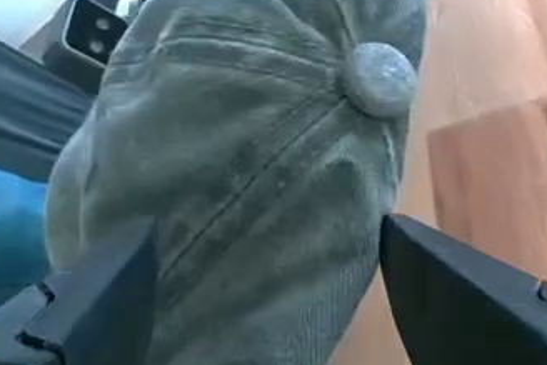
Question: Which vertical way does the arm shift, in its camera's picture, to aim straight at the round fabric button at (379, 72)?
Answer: Up.

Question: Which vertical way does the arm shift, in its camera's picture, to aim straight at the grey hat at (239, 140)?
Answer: Up.

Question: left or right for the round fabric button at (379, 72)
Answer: Right.

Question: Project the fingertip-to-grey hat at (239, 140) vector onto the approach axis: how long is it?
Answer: 0.010 metres.

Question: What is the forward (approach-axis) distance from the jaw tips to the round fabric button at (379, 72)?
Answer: 0.015 metres.

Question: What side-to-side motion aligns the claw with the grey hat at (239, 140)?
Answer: 0.008 metres left.

